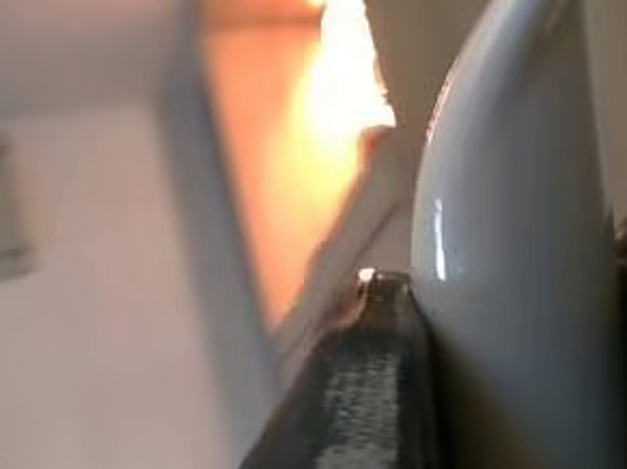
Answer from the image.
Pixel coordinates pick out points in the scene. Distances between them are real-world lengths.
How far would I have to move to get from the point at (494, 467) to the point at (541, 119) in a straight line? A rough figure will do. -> around 3 centimetres
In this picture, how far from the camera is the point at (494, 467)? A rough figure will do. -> around 8 centimetres
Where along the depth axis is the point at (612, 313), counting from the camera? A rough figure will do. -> around 8 centimetres
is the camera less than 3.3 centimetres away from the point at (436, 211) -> no
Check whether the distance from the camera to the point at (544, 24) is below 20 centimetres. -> yes
